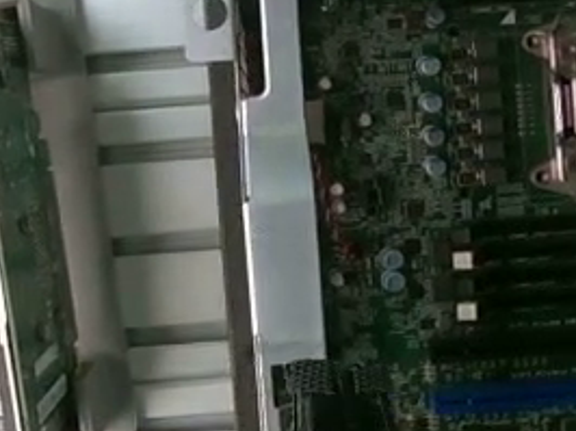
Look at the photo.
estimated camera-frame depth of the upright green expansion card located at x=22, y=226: 30.6 cm
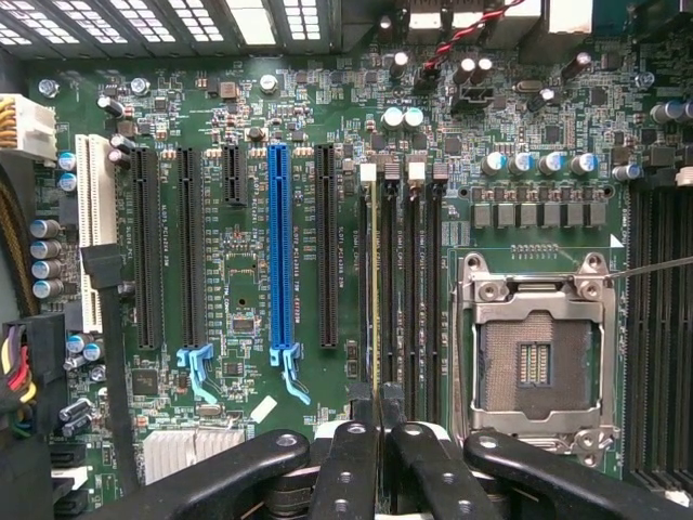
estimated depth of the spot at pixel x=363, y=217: 19.5 cm
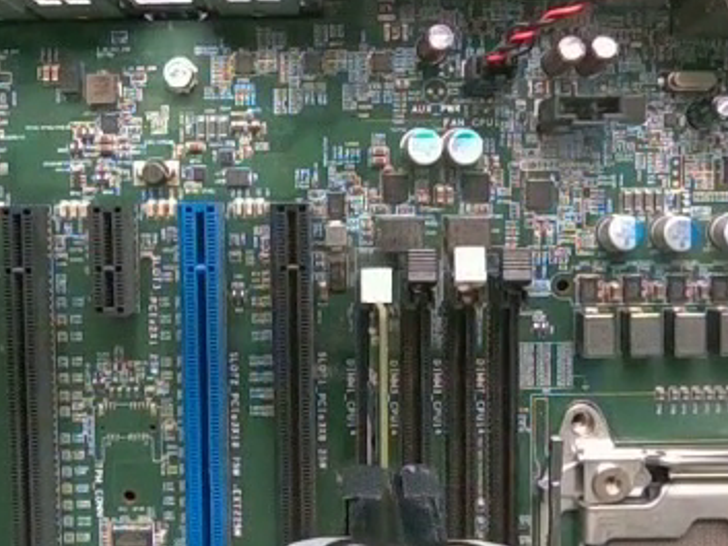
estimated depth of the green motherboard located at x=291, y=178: 18.8 cm
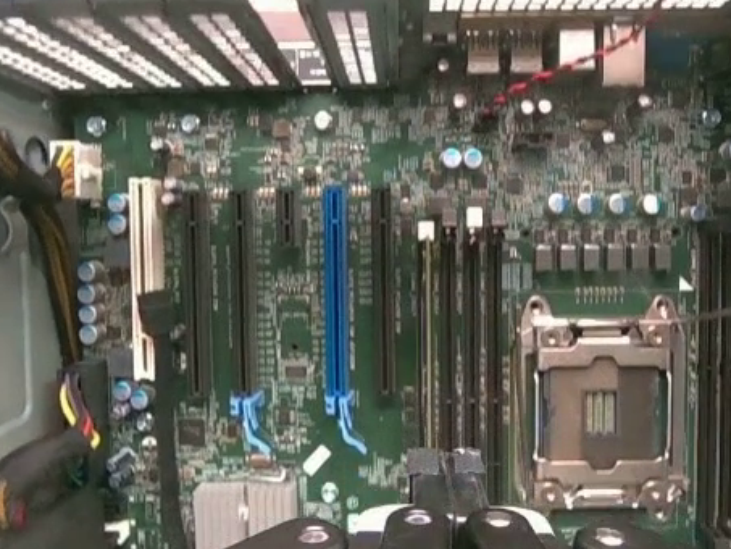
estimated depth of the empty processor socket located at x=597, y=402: 27.7 cm
